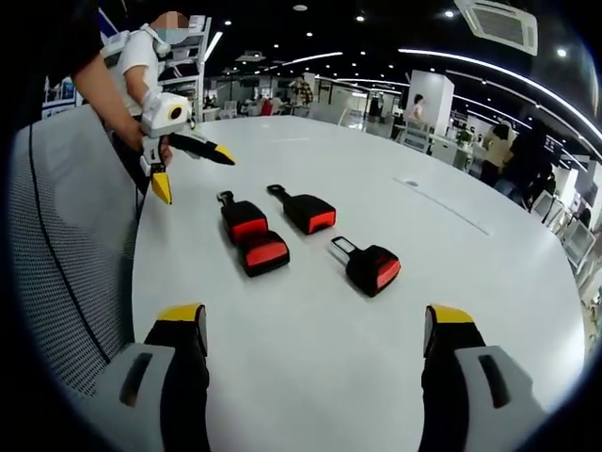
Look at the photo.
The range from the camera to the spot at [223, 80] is 491.7 cm.
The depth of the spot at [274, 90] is 566.3 cm.
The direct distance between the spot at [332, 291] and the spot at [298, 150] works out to 58.7 cm.
